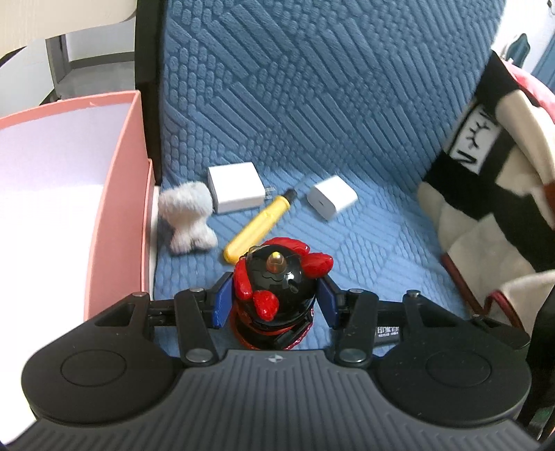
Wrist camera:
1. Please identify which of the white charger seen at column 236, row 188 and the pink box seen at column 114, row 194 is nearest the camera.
The pink box
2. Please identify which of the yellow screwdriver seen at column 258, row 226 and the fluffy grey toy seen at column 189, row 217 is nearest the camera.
The fluffy grey toy
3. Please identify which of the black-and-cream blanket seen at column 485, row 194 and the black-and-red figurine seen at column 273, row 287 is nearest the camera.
The black-and-red figurine
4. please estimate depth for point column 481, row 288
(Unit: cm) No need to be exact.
Approx. 24cm
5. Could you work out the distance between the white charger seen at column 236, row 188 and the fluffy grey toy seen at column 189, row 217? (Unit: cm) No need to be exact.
Approx. 6cm
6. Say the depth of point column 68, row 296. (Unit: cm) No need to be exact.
Approx. 17cm
